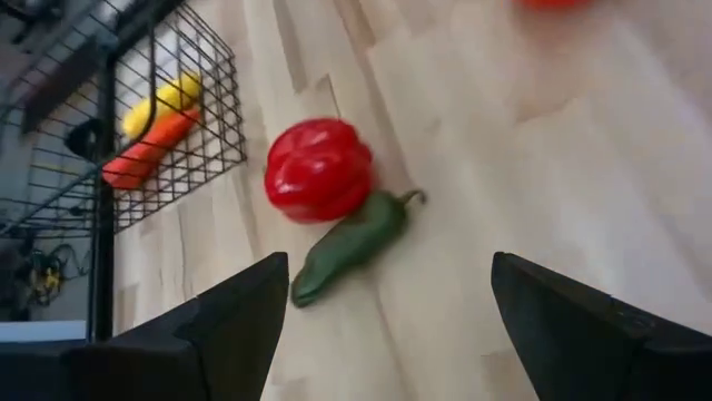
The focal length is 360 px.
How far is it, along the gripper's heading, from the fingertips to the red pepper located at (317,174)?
0.153 metres
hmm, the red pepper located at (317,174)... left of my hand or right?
left
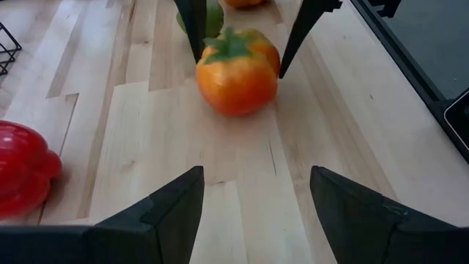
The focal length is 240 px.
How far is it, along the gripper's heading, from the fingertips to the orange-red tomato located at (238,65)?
0.107 metres
